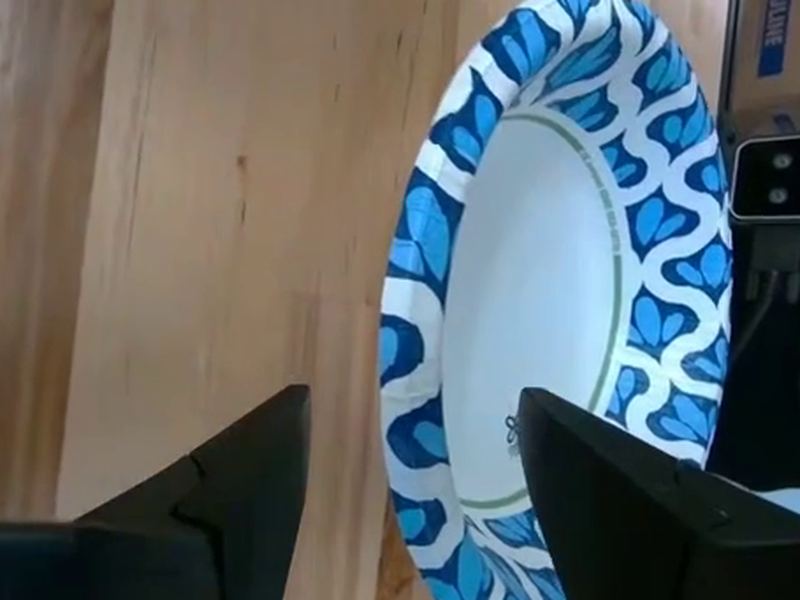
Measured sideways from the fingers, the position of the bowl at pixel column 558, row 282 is 6 centimetres to the right.
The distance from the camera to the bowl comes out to 22 centimetres.
